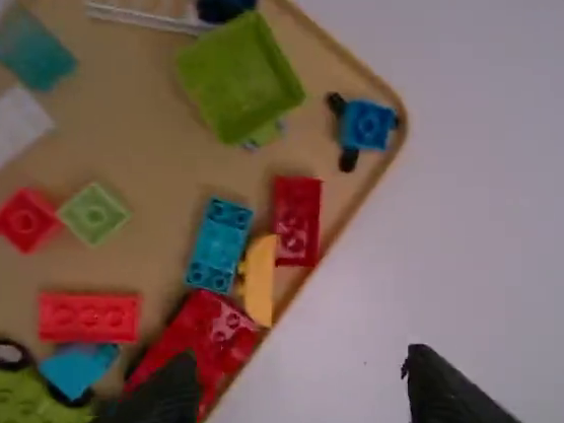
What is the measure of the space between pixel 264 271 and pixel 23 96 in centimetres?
19.6

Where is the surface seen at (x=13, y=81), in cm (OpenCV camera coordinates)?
(-17.7, -8.5, 27.1)

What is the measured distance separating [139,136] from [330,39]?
0.154 metres

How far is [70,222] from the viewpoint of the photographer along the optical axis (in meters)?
0.265

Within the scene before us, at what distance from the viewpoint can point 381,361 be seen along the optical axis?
323 mm

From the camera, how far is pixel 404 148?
313 millimetres

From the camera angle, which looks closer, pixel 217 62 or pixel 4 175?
pixel 217 62

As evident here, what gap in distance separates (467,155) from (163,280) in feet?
0.852

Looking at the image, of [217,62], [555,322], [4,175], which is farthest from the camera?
[555,322]

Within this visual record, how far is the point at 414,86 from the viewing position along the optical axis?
31.1cm

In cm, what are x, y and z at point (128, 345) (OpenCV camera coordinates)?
(-11.3, 9.9, 29.4)

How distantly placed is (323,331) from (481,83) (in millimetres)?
240

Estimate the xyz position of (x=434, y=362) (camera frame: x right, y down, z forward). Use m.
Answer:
(0.031, 0.031, 0.078)

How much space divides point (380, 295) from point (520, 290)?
13.0 centimetres

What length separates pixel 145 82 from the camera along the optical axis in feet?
0.933

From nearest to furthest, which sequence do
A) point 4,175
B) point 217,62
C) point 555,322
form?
point 217,62
point 4,175
point 555,322

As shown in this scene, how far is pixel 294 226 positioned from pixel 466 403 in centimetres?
22.3

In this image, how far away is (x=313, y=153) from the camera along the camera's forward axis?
30.2 cm

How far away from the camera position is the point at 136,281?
0.957ft

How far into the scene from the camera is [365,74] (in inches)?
11.74

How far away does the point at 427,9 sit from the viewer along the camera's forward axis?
1.013 ft

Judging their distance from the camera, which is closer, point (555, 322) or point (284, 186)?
point (284, 186)
